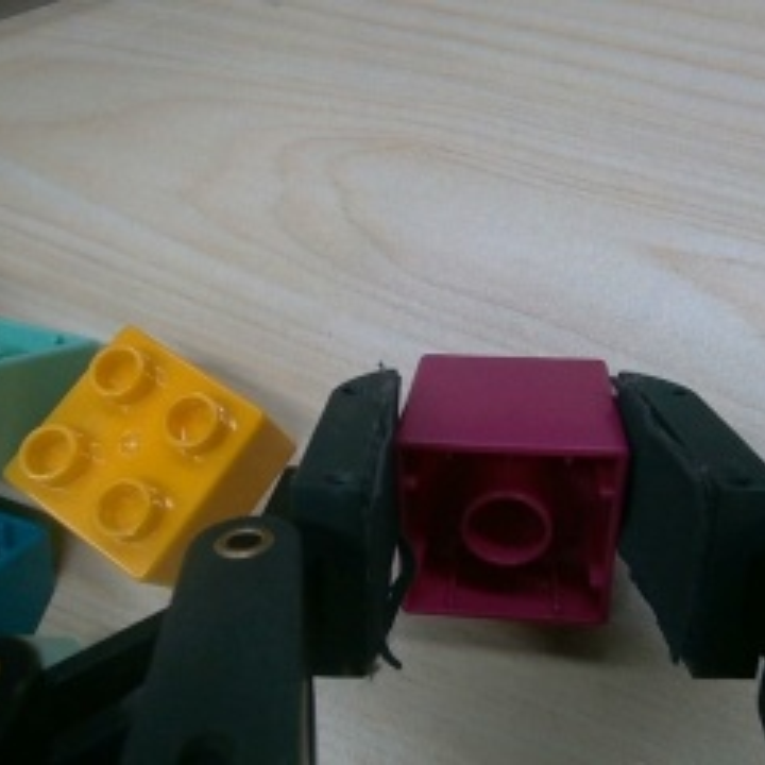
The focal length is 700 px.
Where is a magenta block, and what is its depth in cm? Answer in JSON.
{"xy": [511, 444], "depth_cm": 8.3}
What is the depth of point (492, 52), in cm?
16.0
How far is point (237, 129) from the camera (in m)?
0.157
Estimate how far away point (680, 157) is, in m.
0.145
